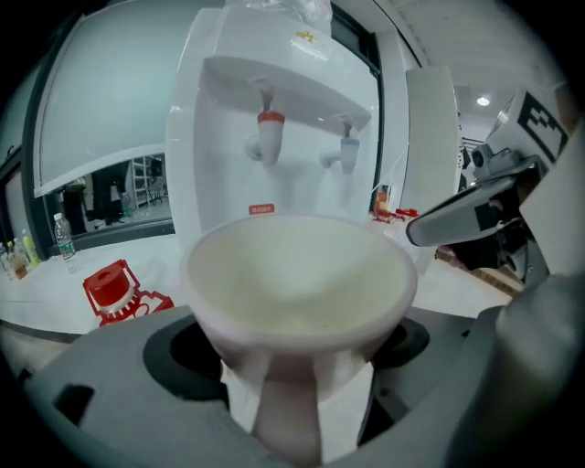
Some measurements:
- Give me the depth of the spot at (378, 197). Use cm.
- About 100.3 cm.
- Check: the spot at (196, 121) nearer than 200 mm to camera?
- Yep.
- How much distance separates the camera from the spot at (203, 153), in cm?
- About 10.3 cm.
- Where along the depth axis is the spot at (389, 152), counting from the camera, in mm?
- About 960 mm.
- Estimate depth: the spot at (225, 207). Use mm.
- About 140 mm.
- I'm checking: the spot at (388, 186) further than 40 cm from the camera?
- Yep.
